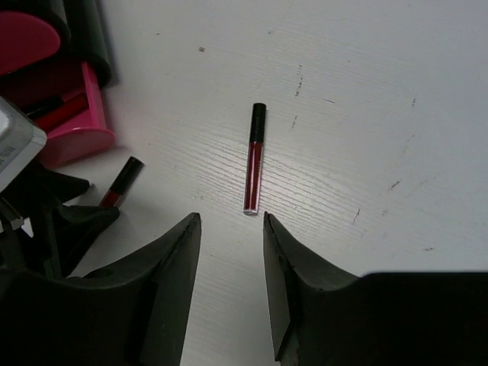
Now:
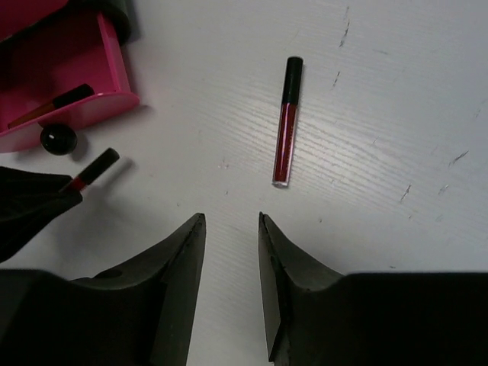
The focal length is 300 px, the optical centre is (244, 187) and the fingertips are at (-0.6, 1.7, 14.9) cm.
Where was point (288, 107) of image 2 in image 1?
[255, 145]
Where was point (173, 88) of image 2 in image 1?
[149, 127]
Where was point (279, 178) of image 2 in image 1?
[249, 206]
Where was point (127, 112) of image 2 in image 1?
[103, 150]
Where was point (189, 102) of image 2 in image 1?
[165, 140]
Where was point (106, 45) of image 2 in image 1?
[87, 88]
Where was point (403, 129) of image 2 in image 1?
[351, 162]
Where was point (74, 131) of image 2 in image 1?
[47, 166]
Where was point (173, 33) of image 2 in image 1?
[150, 80]
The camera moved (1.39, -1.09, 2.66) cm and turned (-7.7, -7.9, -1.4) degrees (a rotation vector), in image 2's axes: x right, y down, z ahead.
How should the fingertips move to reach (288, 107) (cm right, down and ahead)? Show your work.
In image 1: (255, 145)
Lens distortion: small
Without the rotation = (255, 145) rotated by (7.7, 7.9, 1.4) degrees = (299, 103)
Disparity in x = 299 - 288 = 11 px
Pixels from centre = 299 - 244 = 55 px
Depth = (focal length × move right - pixels from centre × move ahead) / disparity = (300 × 1.39 - 55 × 2.66) / 11 = (417 - 146.3) / 11 = 270.7 / 11 = 24.6 cm
Right of the camera = (x - centre x) × depth / focal length = (288 - 244) × 24.6 / 300 = 3.6 cm
Down from the camera = (y - centre y) × depth / focal length = (107 - 187) × 24.6 / 300 = -6.6 cm
Offset = (right, down, depth) - fingertips = (3.6, -6.6, 24.6) - (-0.6, 1.7, 14.9) = (4.2, -8.3, 9.7) cm
Between the fingers? no
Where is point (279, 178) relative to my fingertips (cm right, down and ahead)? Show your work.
In image 1: (249, 206)
Lens distortion: small
Without the rotation = (249, 206) rotated by (7.7, 7.9, 1.4) degrees = (291, 166)
Disparity in x = 291 - 279 = 12 px
Pixels from centre = 291 - 244 = 47 px
Depth = (focal length × move right - pixels from centre × move ahead) / disparity = (300 × 1.39 - 47 × 2.66) / 12 = (417 - 125.02) / 12 = 291.98 / 12 = 24.3 cm
Right of the camera = (x - centre x) × depth / focal length = (279 - 244) × 24.3 / 300 = 2.8 cm
Down from the camera = (y - centre y) × depth / focal length = (178 - 187) × 24.3 / 300 = -0.7 cm
Offset = (right, down, depth) - fingertips = (2.8, -0.7, 24.3) - (-0.6, 1.7, 14.9) = (3.4, -2.4, 9.4) cm
Between the fingers? no
